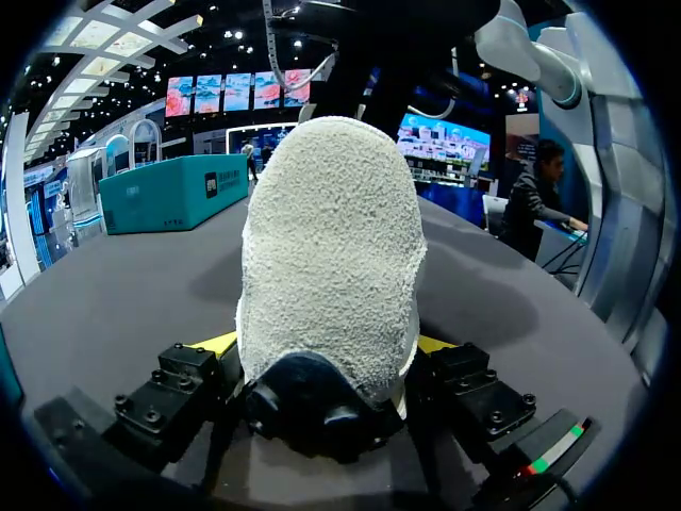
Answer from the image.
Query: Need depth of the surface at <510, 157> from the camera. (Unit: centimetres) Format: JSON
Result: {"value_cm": 300.9}
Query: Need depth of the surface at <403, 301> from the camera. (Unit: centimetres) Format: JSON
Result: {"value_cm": 6.8}
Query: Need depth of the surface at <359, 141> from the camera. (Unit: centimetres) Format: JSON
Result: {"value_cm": 6.6}
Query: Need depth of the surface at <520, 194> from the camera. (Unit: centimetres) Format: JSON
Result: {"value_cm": 98.5}
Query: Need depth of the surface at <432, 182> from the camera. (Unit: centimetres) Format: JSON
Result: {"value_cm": 242.4}
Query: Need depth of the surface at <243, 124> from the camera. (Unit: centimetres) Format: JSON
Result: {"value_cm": 444.0}
